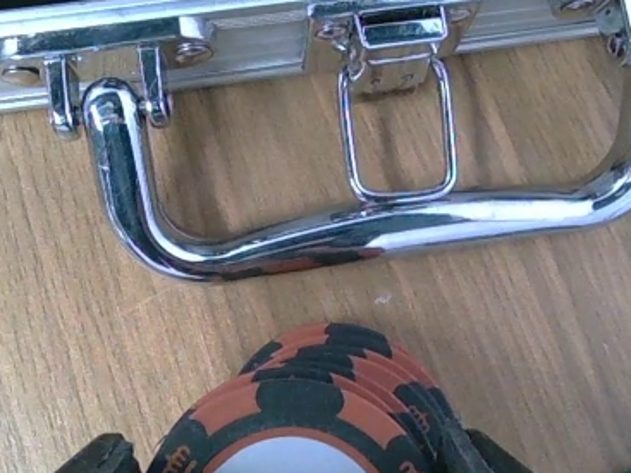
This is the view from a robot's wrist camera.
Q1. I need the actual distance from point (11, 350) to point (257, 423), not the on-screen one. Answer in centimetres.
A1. 6.6 centimeters

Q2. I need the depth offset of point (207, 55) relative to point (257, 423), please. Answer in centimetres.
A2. 3.2 centimeters

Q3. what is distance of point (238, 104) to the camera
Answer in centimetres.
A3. 13.6 centimeters

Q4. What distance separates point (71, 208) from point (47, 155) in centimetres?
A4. 1.2 centimeters

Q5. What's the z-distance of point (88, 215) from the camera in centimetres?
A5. 12.9 centimeters

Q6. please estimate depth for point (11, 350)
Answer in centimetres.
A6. 12.4 centimeters

